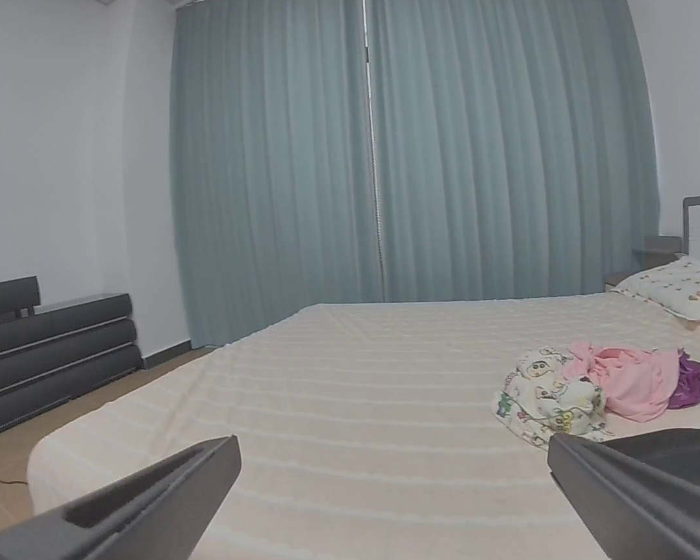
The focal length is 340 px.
Point (360, 287) lies at roughly 211 centimetres from the camera.
Point (143, 68) lies at roughly 210 centimetres from the camera.
Point (493, 397) lies at roughly 60 centimetres from the camera.
